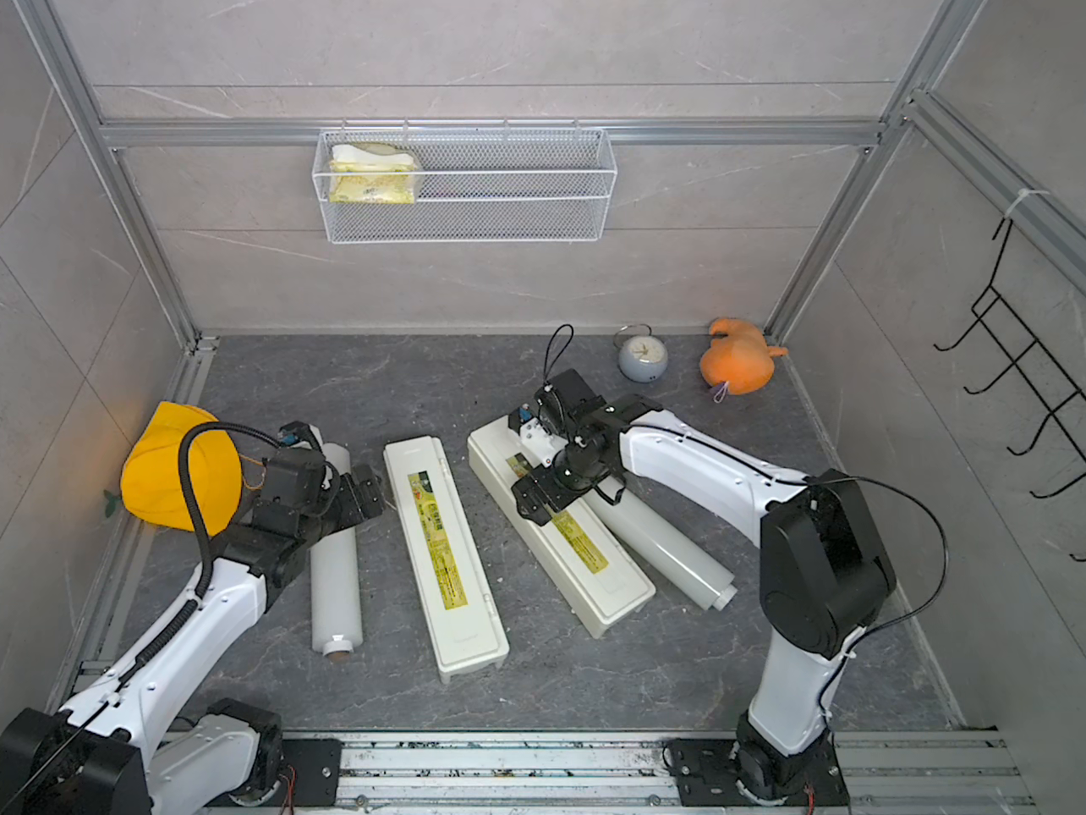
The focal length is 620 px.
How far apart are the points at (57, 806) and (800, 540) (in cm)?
57.6
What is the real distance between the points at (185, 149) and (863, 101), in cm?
103.5
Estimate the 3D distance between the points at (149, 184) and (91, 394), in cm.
35.6
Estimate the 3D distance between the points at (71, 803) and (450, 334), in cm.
93.5
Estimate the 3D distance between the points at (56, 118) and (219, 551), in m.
0.692
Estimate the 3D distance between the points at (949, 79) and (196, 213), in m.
1.160
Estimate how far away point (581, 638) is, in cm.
85.9
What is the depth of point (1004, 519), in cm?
78.0
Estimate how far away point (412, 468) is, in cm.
93.4
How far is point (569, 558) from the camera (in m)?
0.842
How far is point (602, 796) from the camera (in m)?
0.741
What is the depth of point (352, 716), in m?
0.798
